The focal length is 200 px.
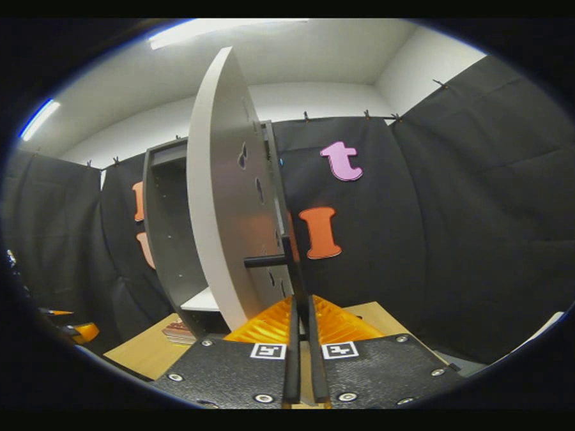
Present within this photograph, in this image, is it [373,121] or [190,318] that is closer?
[190,318]

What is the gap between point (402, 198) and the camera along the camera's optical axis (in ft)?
3.05

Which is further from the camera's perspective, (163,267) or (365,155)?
(365,155)

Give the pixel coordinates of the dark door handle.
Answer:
(291,265)

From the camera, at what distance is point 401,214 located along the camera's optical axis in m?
0.93

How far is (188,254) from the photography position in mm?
663

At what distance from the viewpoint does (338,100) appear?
3.629 ft

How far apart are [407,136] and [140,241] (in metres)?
1.74

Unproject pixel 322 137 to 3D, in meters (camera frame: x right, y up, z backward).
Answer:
(0.192, 0.505, -0.998)

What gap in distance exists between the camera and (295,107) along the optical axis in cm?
112.1

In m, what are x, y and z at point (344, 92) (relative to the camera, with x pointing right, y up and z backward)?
(0.403, 1.082, -1.104)

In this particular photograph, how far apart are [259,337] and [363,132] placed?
1.19m

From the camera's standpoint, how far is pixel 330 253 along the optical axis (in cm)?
95.6

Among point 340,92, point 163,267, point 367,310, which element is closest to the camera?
point 163,267

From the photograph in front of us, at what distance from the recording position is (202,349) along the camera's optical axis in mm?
59

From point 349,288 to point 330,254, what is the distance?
24.4 cm

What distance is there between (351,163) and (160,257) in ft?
3.27

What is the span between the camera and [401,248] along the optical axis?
0.91m
